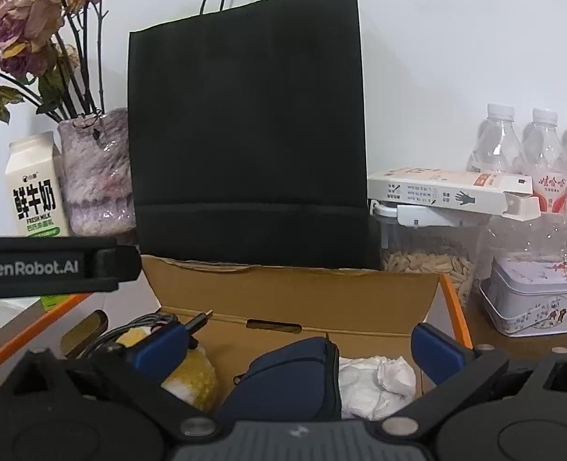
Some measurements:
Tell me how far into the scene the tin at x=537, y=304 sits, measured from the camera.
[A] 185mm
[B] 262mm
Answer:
B
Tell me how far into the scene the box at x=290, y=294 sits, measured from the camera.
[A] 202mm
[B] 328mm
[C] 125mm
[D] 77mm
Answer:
B
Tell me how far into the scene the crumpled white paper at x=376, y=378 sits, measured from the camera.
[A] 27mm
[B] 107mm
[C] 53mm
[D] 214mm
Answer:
D
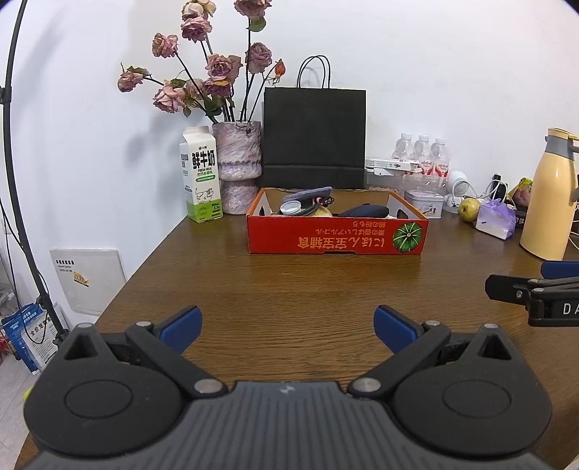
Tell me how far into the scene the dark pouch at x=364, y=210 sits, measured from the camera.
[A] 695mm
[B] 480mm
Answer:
B
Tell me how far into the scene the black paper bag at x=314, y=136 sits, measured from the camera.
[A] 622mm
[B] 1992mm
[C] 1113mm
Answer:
A
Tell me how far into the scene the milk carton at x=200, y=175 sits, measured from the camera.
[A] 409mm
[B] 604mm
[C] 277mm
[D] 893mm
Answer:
B
